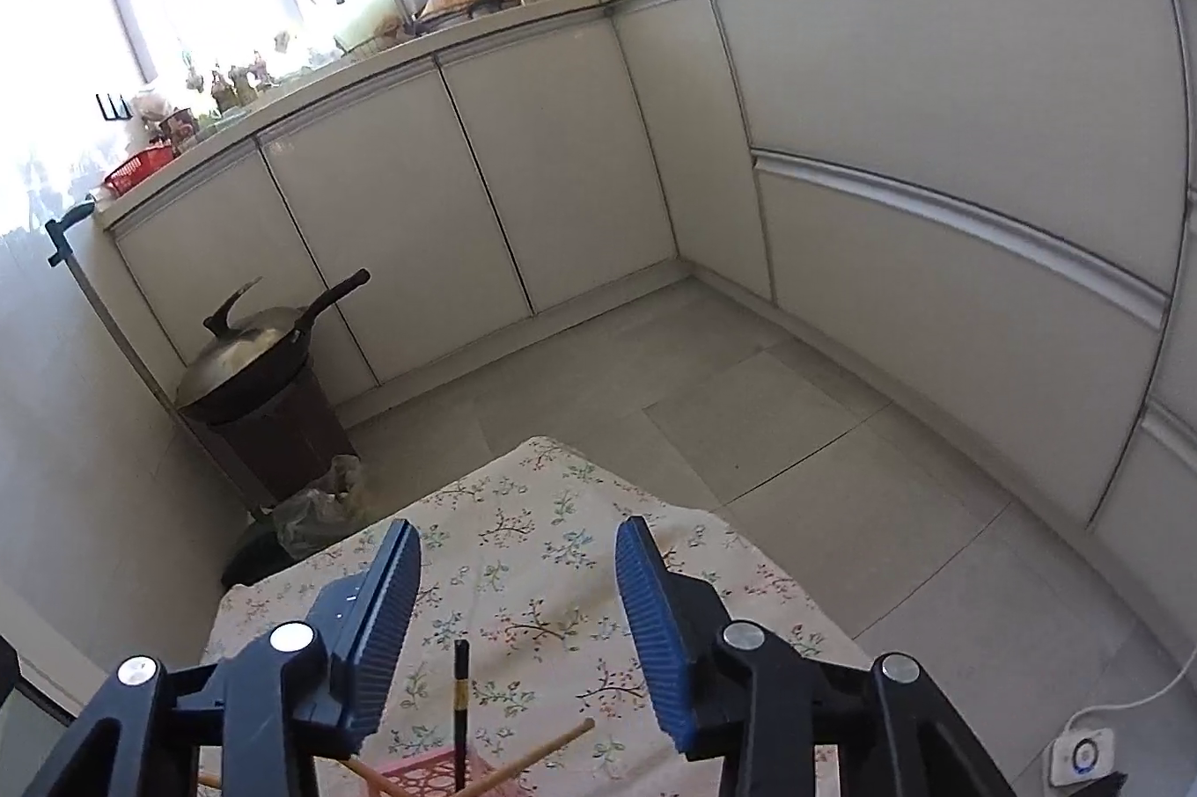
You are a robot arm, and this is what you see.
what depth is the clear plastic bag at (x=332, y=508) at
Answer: 82.8 cm.
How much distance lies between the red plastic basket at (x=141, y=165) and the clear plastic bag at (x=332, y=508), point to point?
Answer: I'd say 91.5 cm.
